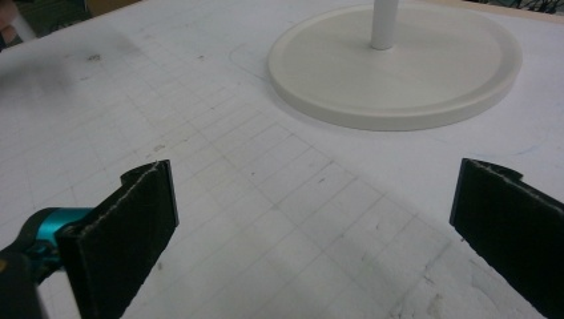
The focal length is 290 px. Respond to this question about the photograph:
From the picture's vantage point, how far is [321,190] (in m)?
0.169

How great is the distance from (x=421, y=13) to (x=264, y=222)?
0.892 ft

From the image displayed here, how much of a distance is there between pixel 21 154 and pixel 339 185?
10.24 inches

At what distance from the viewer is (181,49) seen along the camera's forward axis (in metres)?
0.344

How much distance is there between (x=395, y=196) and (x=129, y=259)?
0.134 m

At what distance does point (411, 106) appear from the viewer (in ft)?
0.632

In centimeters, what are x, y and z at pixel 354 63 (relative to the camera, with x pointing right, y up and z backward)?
(6.1, 8.1, -24.3)

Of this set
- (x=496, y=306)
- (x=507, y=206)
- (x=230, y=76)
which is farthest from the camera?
(x=230, y=76)

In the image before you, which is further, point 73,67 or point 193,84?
point 73,67

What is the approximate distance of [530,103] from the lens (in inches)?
7.71

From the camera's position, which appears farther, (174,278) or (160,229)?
(174,278)

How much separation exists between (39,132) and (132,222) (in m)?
0.266

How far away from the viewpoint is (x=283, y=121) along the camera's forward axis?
22.0 cm

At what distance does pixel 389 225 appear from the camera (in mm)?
147

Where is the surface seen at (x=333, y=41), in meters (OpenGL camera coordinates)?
(0.049, 0.112, -0.276)

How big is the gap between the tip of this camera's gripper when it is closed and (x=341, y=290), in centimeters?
5.7

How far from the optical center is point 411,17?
288mm

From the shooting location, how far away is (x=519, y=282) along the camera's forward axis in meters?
0.070

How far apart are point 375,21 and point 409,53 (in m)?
0.039

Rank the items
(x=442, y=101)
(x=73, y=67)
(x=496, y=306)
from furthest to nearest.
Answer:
1. (x=73, y=67)
2. (x=442, y=101)
3. (x=496, y=306)

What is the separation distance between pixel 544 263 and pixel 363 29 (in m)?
0.269

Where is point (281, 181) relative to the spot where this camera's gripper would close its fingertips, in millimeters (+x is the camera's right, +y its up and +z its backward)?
(-9, -7, -66)

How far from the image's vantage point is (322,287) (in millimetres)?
131

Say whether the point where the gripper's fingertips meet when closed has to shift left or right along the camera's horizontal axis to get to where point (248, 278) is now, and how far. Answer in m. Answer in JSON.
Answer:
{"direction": "left", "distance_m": 0.025}

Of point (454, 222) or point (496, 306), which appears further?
point (496, 306)

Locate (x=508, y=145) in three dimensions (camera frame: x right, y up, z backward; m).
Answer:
(0.137, 0.008, -0.173)

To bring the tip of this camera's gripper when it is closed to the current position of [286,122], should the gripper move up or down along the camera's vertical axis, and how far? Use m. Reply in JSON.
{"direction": "up", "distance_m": 0.034}
